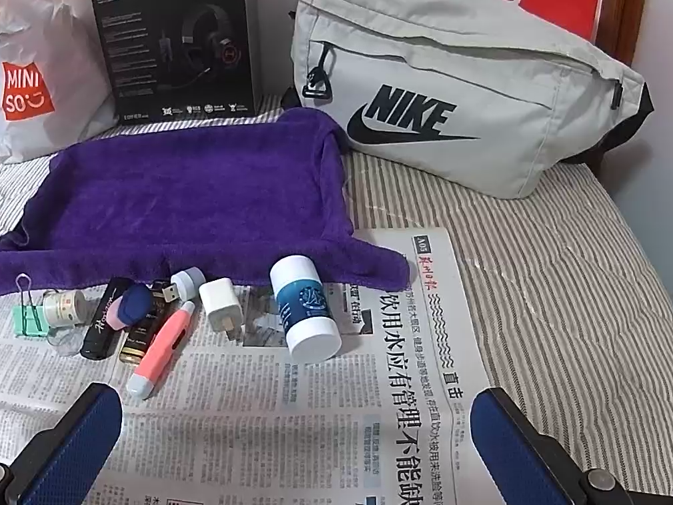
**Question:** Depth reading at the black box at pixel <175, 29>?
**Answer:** 447mm

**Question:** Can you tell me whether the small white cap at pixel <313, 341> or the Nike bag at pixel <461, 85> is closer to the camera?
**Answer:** the small white cap

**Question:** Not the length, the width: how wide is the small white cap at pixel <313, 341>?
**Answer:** 35mm

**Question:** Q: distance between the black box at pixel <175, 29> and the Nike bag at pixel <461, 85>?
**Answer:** 356mm

